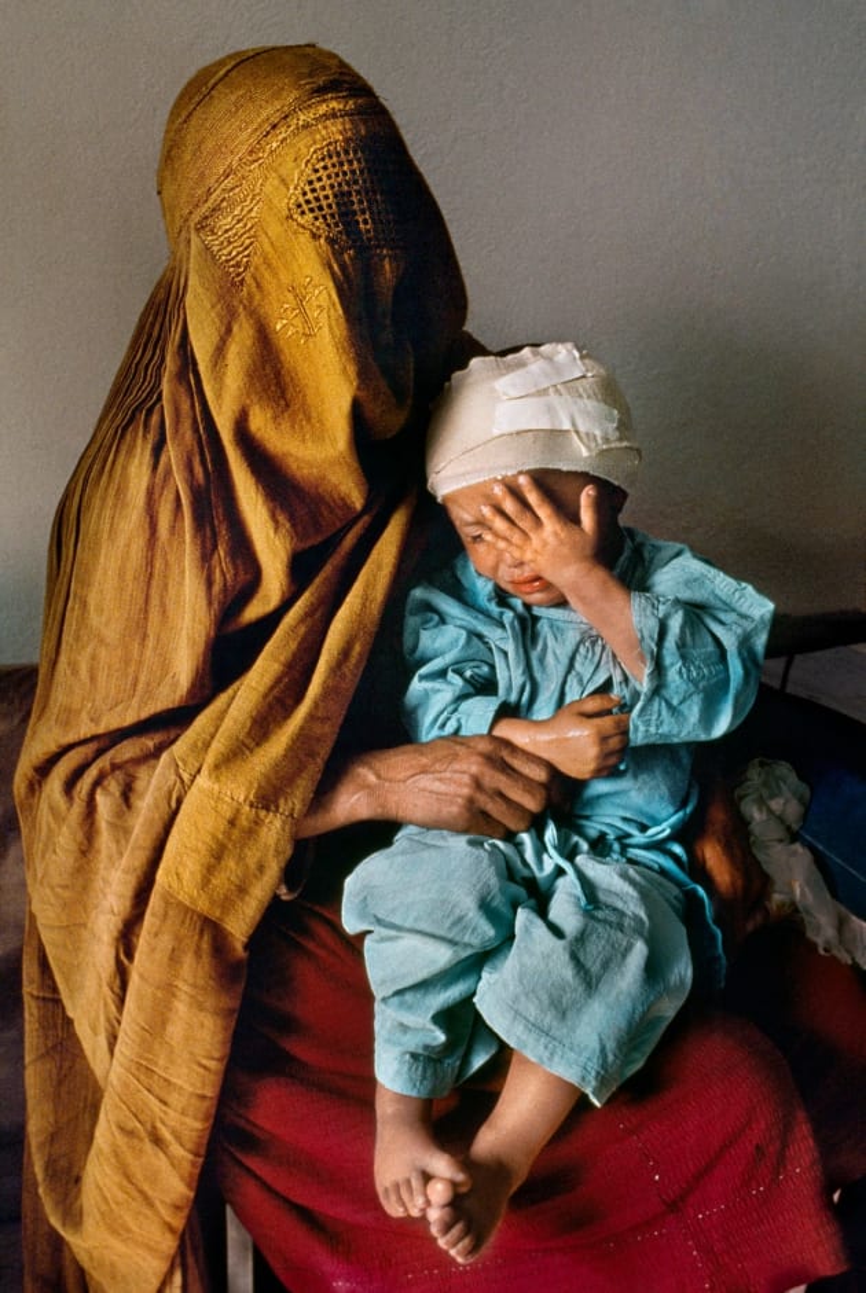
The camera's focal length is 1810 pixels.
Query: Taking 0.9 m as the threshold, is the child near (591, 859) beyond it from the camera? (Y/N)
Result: Y
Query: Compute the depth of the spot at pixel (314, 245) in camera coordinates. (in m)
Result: 1.55 m
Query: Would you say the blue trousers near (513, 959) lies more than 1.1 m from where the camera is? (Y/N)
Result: Y
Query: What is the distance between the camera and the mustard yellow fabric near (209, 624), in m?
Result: 1.53 m
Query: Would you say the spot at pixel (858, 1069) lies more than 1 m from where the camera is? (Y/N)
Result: Y
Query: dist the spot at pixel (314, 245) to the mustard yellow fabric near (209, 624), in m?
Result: 0.34 m
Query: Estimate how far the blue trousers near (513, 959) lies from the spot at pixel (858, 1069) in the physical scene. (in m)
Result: 0.39 m
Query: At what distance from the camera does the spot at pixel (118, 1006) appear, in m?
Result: 1.57 m
